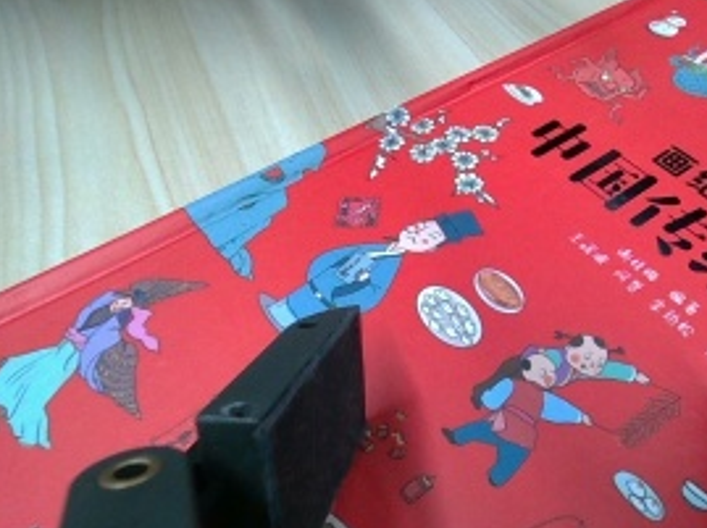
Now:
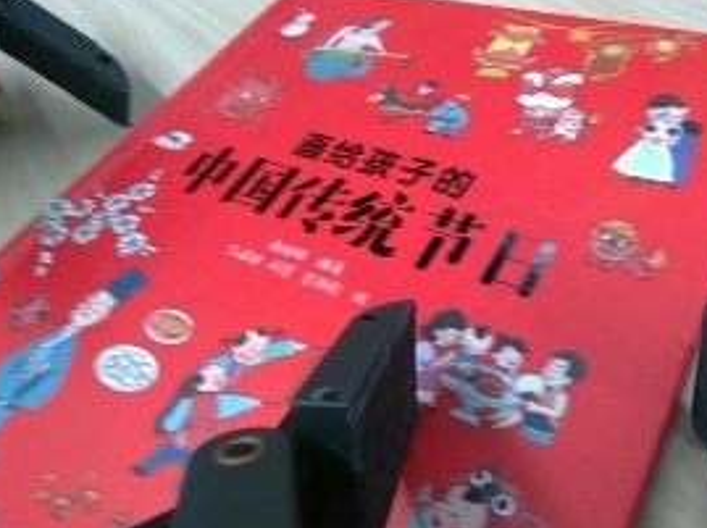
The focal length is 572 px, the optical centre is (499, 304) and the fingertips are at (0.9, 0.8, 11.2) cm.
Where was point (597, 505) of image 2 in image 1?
out of view
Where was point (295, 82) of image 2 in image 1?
[660, 84]
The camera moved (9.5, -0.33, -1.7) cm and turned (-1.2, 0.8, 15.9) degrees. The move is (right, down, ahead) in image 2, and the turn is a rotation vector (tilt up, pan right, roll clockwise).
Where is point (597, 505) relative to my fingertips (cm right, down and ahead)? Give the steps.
Same point in image 1: out of view, so can't triangulate
Depth by eye ≈ 9.2 cm
Right of the camera = (x − centre x) × depth ÷ focal length = (597 − 499) × 9.2 ÷ 572 = 1.6 cm
Down from the camera = (y − centre y) × depth ÷ focal length = (505 − 304) × 9.2 ÷ 572 = 3.2 cm
From the fingertips = (right, down, depth) − fingertips = (1.6, 3.2, 9.2) − (0.9, 0.8, 11.2) = (0.7, 2.4, -2.0) cm
Between the fingers? maybe
